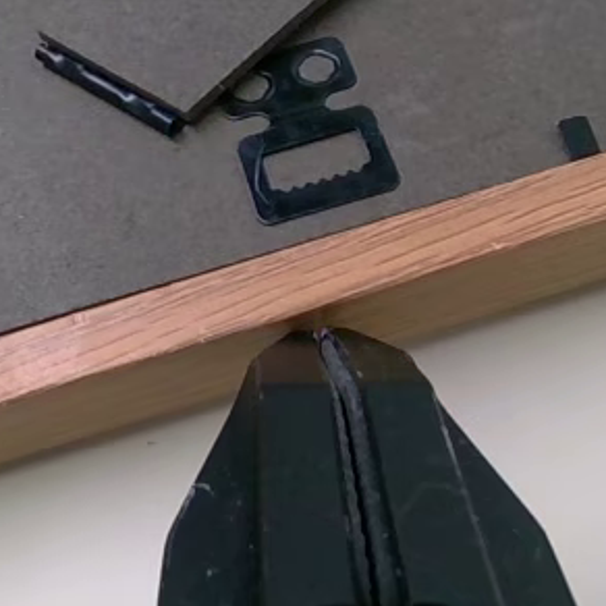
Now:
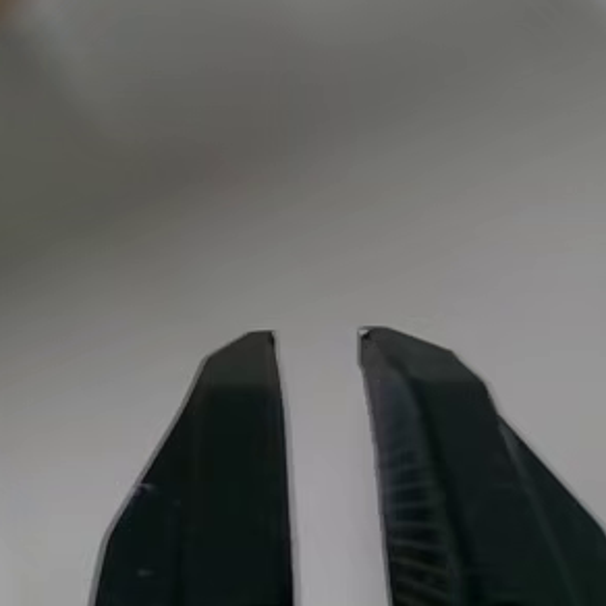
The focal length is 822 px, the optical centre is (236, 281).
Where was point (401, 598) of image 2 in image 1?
on the gripper
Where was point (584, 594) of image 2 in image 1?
on the gripper
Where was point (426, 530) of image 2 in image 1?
on the gripper
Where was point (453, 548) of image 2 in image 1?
on the gripper
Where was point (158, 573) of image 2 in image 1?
on the gripper
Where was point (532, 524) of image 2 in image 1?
on the gripper
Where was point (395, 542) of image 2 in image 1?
on the gripper
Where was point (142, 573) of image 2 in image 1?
on the gripper
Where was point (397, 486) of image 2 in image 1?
on the gripper
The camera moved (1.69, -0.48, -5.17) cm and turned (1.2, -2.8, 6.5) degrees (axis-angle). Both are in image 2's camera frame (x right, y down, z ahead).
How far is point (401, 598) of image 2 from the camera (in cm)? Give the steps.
Same point in image 1: it moves with the camera, so can't triangulate
Estimated depth ≈ 7.3 cm
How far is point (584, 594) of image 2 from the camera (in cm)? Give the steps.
Same point in image 1: it moves with the camera, so can't triangulate
Estimated depth ≈ 6.0 cm
